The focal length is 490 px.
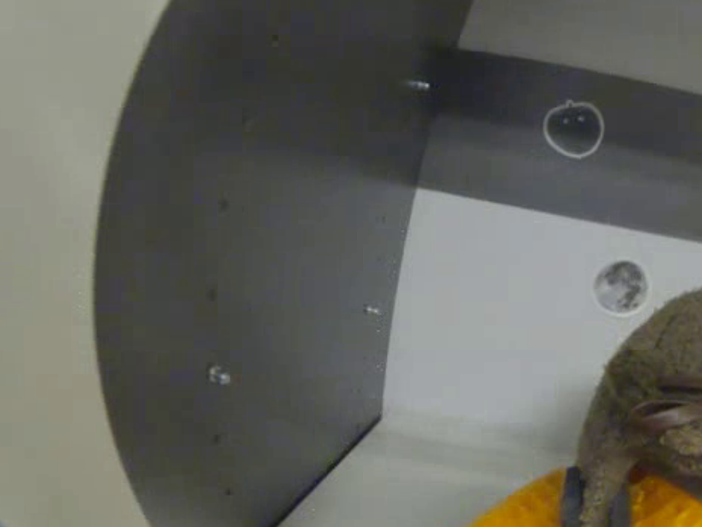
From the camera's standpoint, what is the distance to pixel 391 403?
1.333ft

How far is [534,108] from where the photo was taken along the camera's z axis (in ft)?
1.073

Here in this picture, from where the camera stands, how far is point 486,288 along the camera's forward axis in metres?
0.360

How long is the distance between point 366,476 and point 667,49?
0.427 m

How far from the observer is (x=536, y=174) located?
333 mm

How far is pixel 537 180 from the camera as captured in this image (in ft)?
1.094

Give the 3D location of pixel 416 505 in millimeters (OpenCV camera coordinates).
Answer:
(25, 176, 281)

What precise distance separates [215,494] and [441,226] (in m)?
0.268

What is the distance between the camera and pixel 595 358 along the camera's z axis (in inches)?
13.16

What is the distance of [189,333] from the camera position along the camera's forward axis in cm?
17.3

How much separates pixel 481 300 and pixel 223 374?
0.230m

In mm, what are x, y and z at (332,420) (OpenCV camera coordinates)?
(-21, 115, 312)

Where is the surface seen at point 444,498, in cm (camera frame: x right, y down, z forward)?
(4.4, 17.8, 29.0)

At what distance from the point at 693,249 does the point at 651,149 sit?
9.5cm

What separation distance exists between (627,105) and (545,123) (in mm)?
66

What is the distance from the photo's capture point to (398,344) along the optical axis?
39.4cm

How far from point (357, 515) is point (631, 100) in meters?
0.381

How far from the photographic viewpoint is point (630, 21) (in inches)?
11.33
